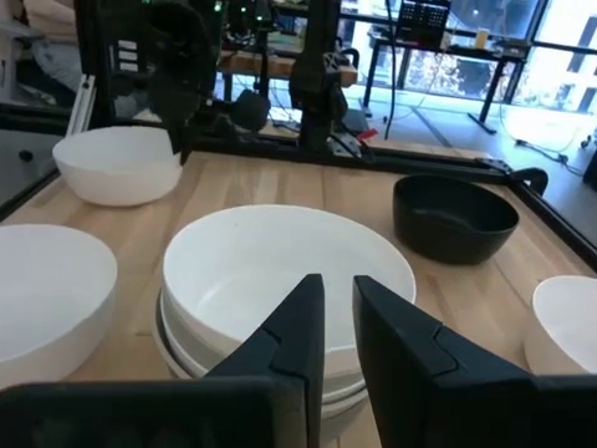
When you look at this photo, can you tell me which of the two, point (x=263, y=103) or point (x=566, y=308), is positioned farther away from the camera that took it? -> Point (x=263, y=103).
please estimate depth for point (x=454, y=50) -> About 147.4 inches.
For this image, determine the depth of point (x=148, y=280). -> About 15.8 inches.
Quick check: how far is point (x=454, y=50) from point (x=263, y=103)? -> About 153.3 inches.
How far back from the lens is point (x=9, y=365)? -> About 9.6 inches.
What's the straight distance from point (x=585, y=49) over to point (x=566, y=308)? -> About 192.0 inches.
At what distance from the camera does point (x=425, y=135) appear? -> About 142.5 inches.
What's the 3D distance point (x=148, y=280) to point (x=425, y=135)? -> About 140.8 inches.
